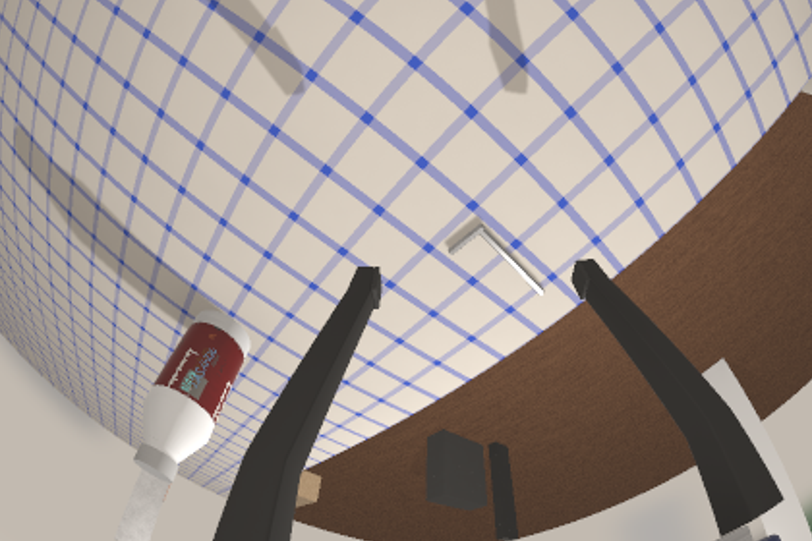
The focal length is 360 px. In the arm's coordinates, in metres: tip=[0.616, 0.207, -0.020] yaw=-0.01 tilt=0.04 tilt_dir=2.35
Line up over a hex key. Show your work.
Hex key: pixel (499, 250)
Spot straight below the gripper: (470, 217)
Offset right in the picture: about 0.017 m
Offset up in the picture: about -0.020 m
Picture right, in the arm's axes = (cos(yaw), sin(yaw)) = (cos(-0.01), sin(-0.01)) = (1.000, -0.010)
Picture up, in the arm's axes = (-sin(yaw), cos(yaw)) = (0.010, 1.000)
Move = offset right * picture right + offset up * picture up = 0.017 * (1.000, -0.010) + (-0.020) * (0.010, 1.000) = (0.017, -0.020) m
New position = tip + move = (0.616, 0.207) + (0.017, -0.020) = (0.633, 0.187) m
Length of the move = sqrt(0.017^2 + (-0.020)^2) = 0.026 m
Lined up before moving (within 0.02 m)? 0.026 >= 0.02, so no
